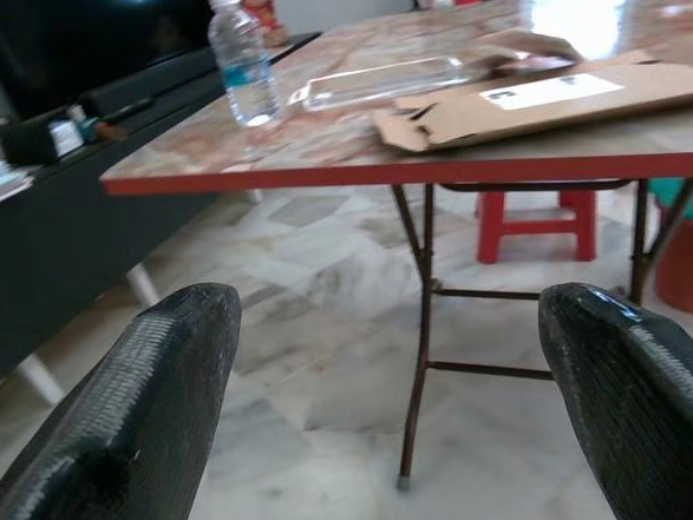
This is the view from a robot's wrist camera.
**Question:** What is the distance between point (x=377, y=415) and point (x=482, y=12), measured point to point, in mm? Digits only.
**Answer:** 811

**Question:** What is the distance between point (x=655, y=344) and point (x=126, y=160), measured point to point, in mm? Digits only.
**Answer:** 535

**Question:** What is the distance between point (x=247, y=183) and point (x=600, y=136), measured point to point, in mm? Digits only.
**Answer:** 286

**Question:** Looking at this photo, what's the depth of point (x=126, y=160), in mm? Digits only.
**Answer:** 506

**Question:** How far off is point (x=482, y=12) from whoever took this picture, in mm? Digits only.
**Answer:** 855

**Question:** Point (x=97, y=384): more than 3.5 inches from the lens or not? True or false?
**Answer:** False

